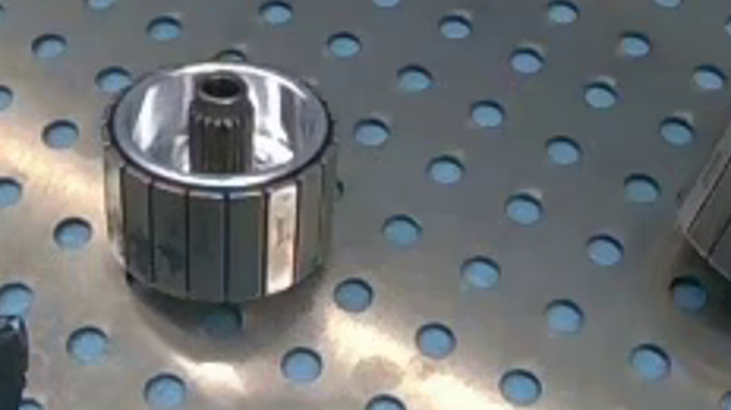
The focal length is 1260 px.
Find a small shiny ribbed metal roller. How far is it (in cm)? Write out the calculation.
Position in the image: (218, 149)
Edges: (218, 64), (218, 301)
Size in pixels = 301 - 64 = 237 px
True size: about 3.8 cm
Depth = focal length * true size / size in pixels = 1260 * 3.8 / 237 = 20.2 cm
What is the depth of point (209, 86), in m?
0.202
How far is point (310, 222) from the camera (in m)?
0.202
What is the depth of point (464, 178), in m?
0.236
